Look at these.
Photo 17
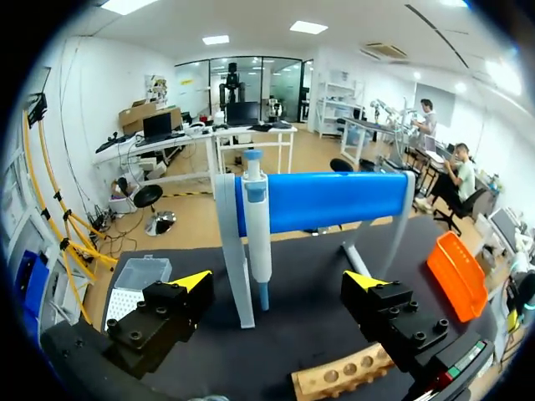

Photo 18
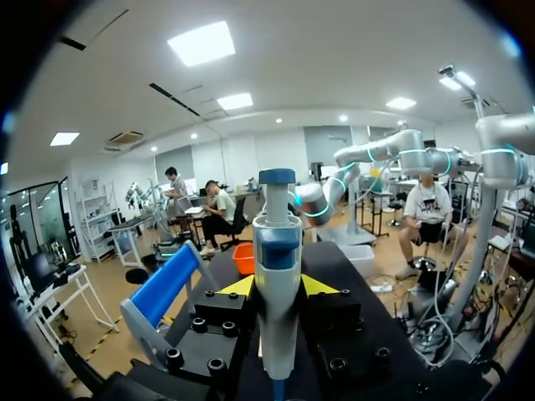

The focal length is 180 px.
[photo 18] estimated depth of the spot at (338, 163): 92 cm
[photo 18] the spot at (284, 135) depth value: 543 cm
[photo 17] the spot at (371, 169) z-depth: 228 cm
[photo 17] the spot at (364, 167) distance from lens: 231 cm
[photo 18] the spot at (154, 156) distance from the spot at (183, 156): 128 cm
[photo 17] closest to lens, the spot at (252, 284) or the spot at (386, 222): the spot at (252, 284)
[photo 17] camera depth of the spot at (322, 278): 38 cm
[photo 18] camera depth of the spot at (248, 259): 72 cm
